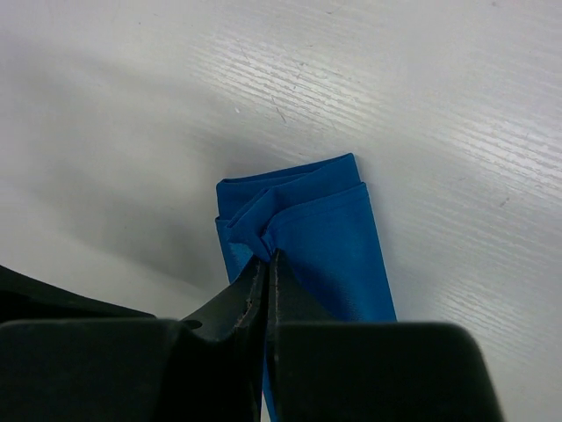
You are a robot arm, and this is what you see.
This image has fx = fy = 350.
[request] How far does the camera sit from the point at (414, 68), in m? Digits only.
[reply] 0.155
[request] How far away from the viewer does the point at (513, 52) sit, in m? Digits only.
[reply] 0.143
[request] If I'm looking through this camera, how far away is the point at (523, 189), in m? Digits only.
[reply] 0.151
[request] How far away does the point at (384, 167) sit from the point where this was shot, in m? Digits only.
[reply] 0.167
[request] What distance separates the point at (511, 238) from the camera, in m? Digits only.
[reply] 0.156
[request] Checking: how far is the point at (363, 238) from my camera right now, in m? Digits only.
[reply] 0.162
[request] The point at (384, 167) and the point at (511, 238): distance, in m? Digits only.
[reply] 0.065
